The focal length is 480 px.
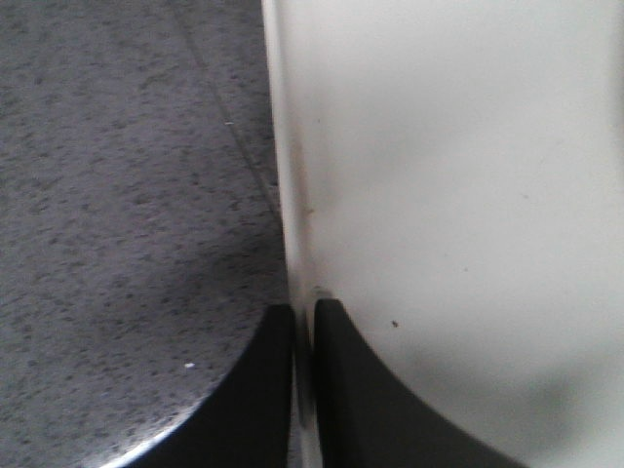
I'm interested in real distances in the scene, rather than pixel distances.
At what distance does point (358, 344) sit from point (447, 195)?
69 millimetres

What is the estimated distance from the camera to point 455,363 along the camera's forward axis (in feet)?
0.462

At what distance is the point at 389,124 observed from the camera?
0.491 feet

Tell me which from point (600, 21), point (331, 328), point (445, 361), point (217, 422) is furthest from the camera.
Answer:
point (600, 21)

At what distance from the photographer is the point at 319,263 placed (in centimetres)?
14.4

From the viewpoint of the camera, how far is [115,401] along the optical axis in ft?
0.717

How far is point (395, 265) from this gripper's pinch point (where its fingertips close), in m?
0.039

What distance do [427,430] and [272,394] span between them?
2.4cm

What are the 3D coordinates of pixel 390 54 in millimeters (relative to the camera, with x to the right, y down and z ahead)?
(28, -50, 151)

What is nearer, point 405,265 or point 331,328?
point 331,328

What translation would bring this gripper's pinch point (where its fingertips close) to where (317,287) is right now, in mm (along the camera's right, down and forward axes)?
(5, -8, 23)

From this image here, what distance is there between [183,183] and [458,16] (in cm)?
14.4

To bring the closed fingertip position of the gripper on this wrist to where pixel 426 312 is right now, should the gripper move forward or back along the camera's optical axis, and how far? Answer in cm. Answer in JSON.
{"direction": "forward", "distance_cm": 2.1}

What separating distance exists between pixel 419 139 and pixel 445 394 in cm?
7.6

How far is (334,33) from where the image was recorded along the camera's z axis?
15.0 cm

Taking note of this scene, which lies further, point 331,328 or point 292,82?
point 292,82

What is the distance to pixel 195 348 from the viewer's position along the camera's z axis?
223 millimetres

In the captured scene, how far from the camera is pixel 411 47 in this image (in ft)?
0.496

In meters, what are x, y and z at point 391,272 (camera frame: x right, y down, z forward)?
(0.027, 0.017, 0.143)

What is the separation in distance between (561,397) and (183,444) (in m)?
0.125

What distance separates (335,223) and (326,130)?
29mm

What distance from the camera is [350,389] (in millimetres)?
79

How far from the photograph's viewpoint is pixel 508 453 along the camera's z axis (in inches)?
5.56

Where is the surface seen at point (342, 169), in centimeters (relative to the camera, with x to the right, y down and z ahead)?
(1.3, -1.4, 14.8)

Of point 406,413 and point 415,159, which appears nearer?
point 406,413

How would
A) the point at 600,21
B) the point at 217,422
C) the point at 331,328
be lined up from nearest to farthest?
the point at 217,422, the point at 331,328, the point at 600,21

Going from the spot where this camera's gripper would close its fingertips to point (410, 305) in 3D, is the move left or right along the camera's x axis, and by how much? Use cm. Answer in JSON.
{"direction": "right", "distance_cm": 3.2}
